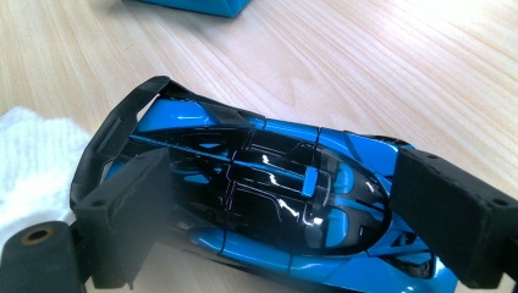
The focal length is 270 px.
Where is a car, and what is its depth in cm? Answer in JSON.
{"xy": [282, 182], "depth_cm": 9.4}
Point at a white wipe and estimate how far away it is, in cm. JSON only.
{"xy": [44, 143], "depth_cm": 14.4}
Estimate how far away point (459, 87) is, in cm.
15.5
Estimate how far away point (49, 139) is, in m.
0.146
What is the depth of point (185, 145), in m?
0.108
